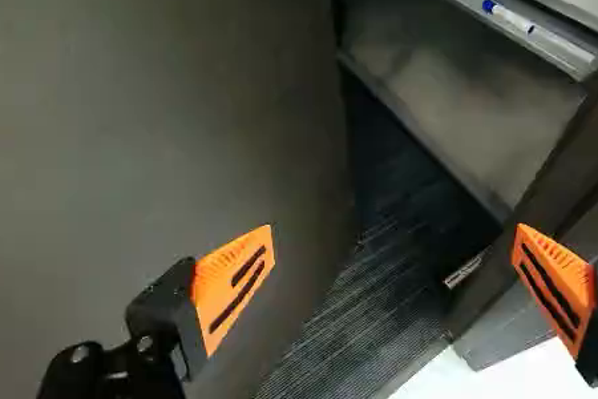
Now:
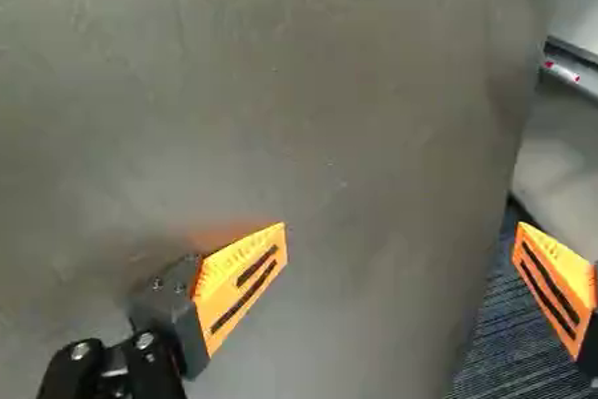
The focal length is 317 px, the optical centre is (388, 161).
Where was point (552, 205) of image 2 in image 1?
[398, 87]
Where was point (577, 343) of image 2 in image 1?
on the gripper
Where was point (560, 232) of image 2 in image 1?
[407, 112]
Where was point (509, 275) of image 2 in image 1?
[362, 154]
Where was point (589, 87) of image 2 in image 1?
out of view
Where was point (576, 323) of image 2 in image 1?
on the gripper
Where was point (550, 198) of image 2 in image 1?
[394, 80]
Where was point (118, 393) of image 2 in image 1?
on the gripper
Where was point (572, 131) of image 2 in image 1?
[396, 8]
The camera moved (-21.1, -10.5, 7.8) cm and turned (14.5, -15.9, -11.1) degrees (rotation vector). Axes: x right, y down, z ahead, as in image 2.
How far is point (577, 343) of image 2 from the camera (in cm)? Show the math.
In image 1: it moves with the camera, so can't triangulate
Estimated depth ≈ 12.1 cm
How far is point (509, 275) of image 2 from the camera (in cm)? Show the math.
In image 1: (362, 154)
Lens distortion: small
Without the rotation = (362, 154) rotated by (-14.5, 15.9, 11.1) degrees = (445, 240)
Shift in x = 445 - 509 = -64 px
Pixels from centre = 445 - 388 = 57 px
Depth = (focal length × move right - pixels from centre × move ahead) / shift = (317 × (-21.1) - 57 × 7.8) / (-64) = (-6688.7 - 444.6) / (-64) = -7133.3 / (-64) = 111.5 cm
